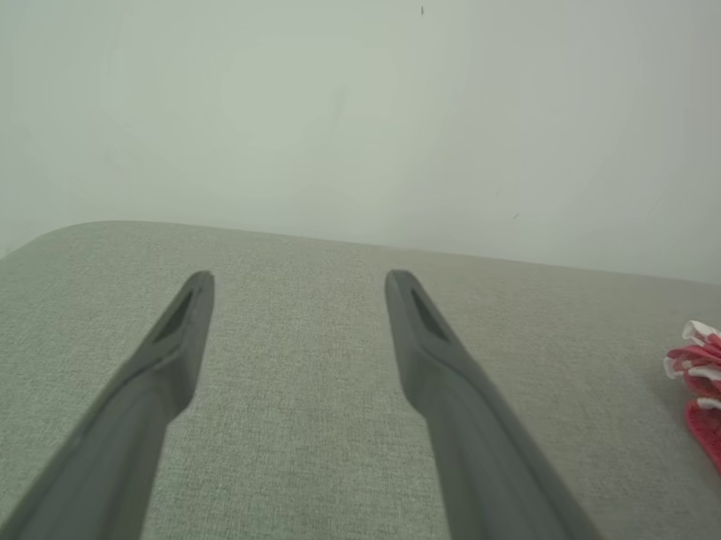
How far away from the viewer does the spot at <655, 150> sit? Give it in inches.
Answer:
It's about 24.7 inches away.
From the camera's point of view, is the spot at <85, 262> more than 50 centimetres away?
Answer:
no
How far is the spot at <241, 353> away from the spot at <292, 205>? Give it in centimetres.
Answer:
Approximately 37.8 centimetres.
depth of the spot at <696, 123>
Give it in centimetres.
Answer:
Approximately 61.6 centimetres.
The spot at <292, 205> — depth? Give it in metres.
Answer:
The spot at <292, 205> sits about 0.629 metres away.
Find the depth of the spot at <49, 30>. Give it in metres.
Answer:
Roughly 0.502 metres.
